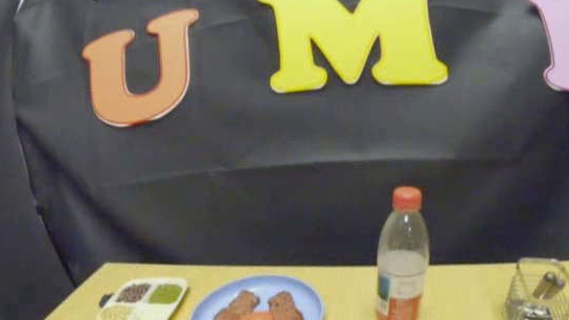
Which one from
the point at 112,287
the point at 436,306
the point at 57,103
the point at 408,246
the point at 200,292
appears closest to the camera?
the point at 408,246

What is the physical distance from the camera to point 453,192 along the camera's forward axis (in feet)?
2.225

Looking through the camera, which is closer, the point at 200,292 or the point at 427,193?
the point at 200,292

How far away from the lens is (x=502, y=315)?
387 mm

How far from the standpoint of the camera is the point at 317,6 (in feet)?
2.236

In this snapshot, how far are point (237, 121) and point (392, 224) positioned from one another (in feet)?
1.618

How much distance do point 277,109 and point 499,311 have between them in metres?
0.630

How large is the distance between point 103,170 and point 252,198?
43.4 cm

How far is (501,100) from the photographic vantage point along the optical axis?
616 mm

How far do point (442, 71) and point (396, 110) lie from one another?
147mm

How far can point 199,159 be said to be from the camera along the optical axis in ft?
2.613

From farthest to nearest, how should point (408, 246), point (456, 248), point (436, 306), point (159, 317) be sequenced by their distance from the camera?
point (456, 248) > point (159, 317) > point (436, 306) > point (408, 246)

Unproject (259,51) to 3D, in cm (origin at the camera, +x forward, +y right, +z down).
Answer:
(73.4, -5.9, -28.9)

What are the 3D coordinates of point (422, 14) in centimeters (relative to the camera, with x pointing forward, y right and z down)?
(63.0, 27.7, -39.4)

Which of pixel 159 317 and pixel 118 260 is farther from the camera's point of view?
pixel 118 260

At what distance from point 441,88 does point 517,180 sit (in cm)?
29.0

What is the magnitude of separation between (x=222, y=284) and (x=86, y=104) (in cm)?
67.1

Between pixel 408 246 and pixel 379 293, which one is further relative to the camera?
pixel 379 293

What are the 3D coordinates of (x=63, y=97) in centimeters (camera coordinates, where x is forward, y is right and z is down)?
(79.9, -62.4, -25.9)

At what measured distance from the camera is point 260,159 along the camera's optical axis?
0.769 meters

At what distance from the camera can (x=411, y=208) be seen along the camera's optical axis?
0.366 m

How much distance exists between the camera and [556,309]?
28.5 cm

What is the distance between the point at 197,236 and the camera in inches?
32.79
